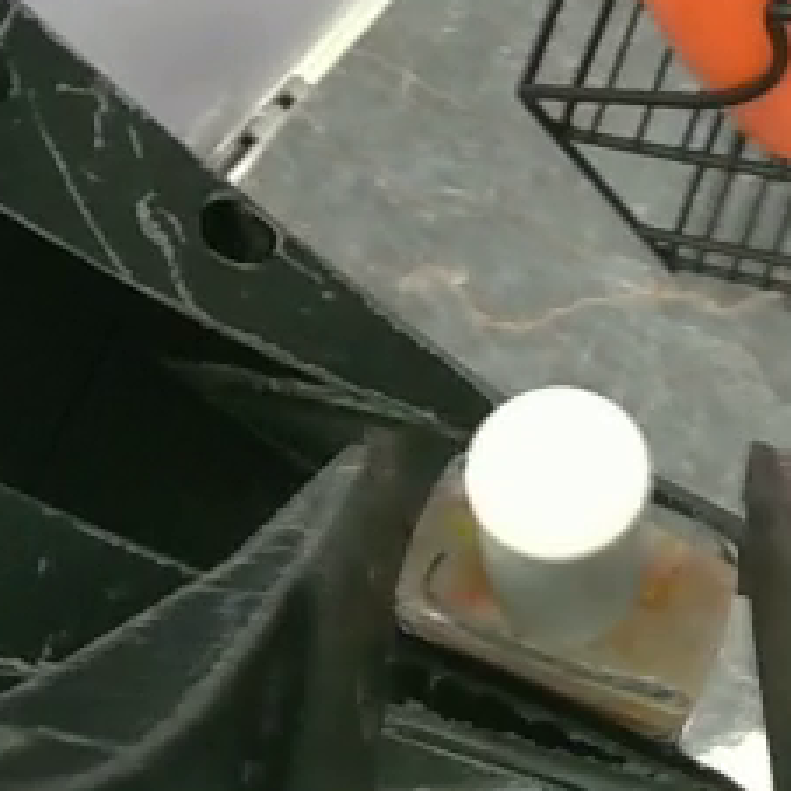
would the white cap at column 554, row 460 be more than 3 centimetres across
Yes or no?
no
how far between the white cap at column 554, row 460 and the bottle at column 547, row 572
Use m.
They're about 0.010 metres apart.
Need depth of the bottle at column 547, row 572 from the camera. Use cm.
Around 12.0 centimetres.
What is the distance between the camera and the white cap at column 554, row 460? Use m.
I'd say 0.118 metres.
